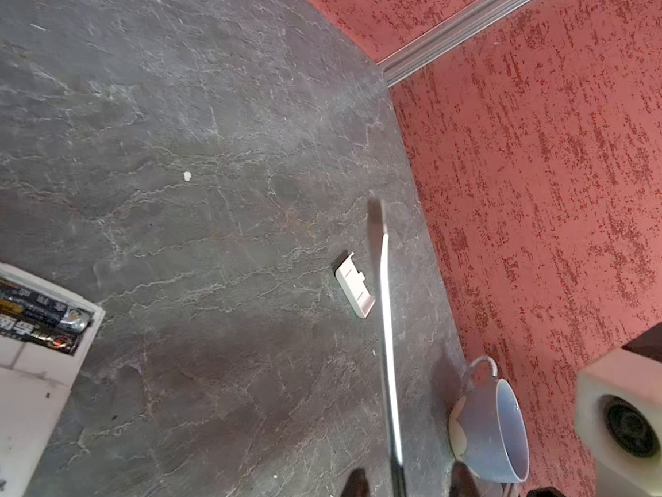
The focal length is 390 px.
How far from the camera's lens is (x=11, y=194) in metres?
0.214

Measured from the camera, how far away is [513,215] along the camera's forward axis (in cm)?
63.0

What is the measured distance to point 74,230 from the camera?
230mm

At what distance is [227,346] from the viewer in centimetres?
27.4

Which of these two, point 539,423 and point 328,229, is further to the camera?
point 539,423

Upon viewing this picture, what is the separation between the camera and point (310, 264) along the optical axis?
1.217ft

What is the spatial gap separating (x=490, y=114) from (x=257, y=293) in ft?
1.793

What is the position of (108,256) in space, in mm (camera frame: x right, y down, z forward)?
(-116, 5, 237)

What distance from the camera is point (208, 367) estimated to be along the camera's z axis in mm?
258

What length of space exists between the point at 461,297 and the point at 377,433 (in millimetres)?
380

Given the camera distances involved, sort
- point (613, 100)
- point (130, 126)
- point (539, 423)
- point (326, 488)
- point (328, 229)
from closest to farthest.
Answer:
point (130, 126)
point (326, 488)
point (328, 229)
point (613, 100)
point (539, 423)

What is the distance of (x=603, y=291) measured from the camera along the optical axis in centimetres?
54.4

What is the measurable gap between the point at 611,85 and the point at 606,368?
625 mm

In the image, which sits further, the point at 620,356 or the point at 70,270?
the point at 70,270

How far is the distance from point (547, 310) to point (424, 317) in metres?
0.237

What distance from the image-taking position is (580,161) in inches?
22.38

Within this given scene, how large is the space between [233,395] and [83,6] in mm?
243

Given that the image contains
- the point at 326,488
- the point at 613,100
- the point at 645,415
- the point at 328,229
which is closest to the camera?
the point at 645,415

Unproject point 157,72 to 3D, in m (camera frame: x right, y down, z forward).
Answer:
(-0.116, -0.114, 0.307)

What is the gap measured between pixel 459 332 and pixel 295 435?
0.472 m

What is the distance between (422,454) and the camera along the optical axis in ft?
1.361

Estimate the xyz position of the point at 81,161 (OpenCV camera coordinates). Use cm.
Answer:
(-13.1, -4.3, 24.5)

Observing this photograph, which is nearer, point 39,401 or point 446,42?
point 39,401
